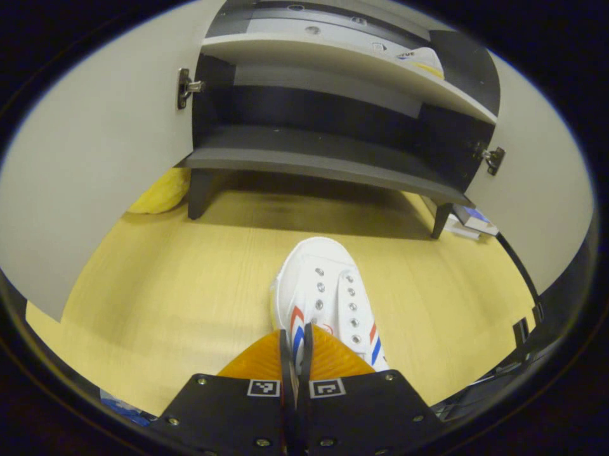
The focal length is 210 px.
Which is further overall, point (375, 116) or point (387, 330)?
point (375, 116)

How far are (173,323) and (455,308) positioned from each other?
40.1cm

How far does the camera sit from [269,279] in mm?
239

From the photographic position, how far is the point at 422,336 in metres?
0.198

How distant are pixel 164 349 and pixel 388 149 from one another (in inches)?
22.53

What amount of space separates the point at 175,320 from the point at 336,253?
19.5 cm

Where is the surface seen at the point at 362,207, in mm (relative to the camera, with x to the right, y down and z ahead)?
(121, -49, 410)

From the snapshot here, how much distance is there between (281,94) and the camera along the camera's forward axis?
38.1cm

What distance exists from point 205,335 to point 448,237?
1.679ft

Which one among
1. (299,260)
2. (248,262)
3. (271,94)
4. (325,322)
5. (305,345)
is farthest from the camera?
(271,94)

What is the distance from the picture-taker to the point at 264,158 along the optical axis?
0.765ft

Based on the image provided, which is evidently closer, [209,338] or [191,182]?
[209,338]

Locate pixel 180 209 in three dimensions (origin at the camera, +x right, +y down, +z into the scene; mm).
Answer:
(-214, -37, 304)

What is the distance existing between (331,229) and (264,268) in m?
0.139

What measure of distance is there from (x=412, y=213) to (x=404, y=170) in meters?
0.174

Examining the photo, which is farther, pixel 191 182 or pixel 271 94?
pixel 271 94

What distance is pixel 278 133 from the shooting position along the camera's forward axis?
358 millimetres

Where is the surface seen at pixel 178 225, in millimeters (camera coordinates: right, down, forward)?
(-199, -6, 278)

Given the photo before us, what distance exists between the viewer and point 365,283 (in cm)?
25.8

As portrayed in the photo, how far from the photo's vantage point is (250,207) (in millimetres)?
343

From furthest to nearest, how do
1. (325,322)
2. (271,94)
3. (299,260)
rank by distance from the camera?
(271,94) → (299,260) → (325,322)

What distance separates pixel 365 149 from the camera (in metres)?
0.369

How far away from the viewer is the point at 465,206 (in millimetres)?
288
